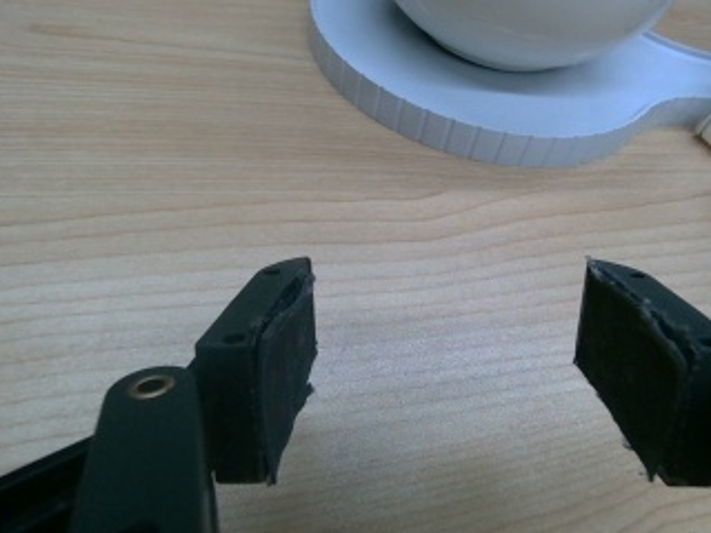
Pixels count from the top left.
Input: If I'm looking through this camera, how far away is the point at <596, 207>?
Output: Roughly 179 millimetres.
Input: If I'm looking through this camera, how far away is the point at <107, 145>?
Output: Roughly 173 millimetres.
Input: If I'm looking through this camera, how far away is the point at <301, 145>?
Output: Roughly 183 millimetres.
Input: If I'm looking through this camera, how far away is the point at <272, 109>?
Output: Roughly 193 millimetres.
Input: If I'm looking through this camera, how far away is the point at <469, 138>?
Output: Roughly 181 millimetres.
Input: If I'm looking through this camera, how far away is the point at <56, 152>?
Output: Roughly 169 millimetres.
